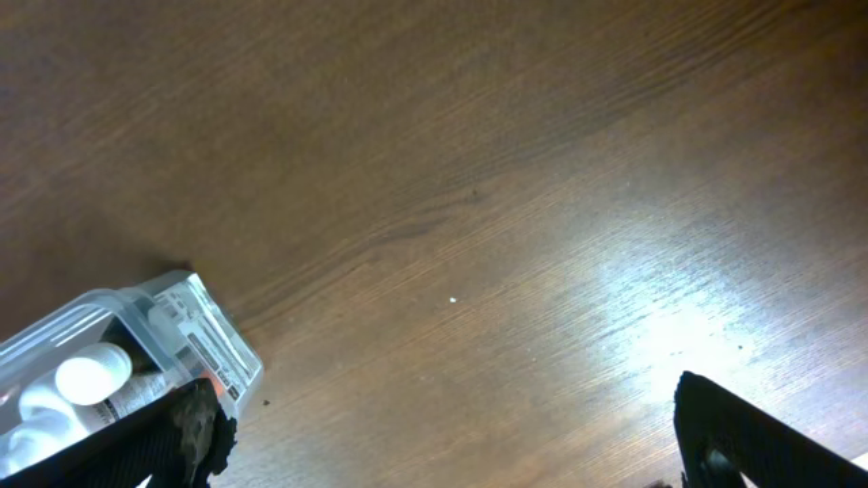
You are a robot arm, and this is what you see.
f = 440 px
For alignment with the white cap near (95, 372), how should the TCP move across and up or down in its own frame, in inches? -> Left by 7.3 in, down by 3.7 in.
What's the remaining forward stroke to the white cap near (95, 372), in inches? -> 4.5 in.
